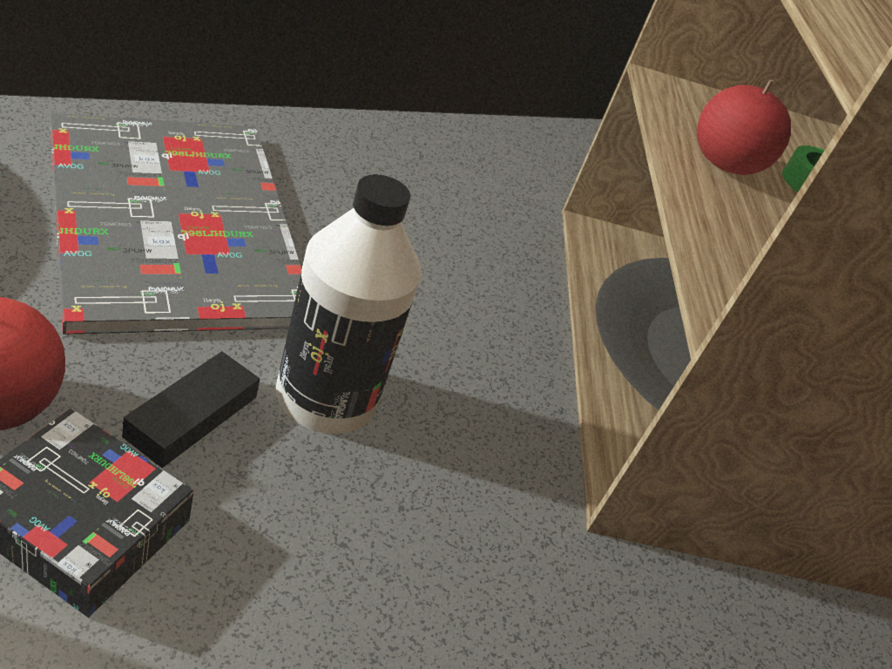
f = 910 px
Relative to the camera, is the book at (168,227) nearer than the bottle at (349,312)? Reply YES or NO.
NO
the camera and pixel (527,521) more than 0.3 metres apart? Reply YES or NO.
YES
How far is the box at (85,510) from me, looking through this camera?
about 0.468 metres
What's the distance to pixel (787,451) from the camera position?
about 0.529 metres
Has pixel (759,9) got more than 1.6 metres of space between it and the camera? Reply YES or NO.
NO
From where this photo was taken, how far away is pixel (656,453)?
about 0.536 metres
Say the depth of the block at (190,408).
about 0.548 metres
